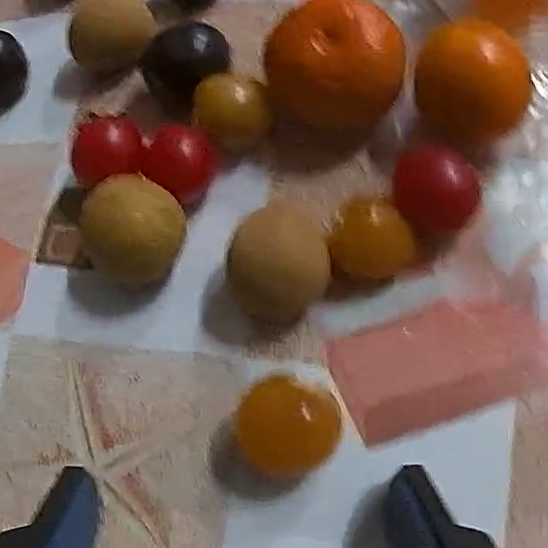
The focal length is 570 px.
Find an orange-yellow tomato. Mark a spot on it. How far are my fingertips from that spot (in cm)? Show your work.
Where the fingertips would meet: pixel (245, 491), depth ≈ 12.9 cm
Orange-yellow tomato: pixel (288, 424), depth ≈ 11.4 cm
Ahead = object depth - fingertip depth = 11.4 - 12.9 = -1.5 cm
Right of the fingertips ≈ 0.8 cm
Down from the fingertips ≈ -1.8 cm
Total distance = √(ahead² + right² + down²) = √((-1.5)² + 0.8² + (-1.8)²) = 2.5 cm
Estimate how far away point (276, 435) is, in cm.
11.5
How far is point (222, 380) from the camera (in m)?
0.137
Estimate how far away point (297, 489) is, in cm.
12.7
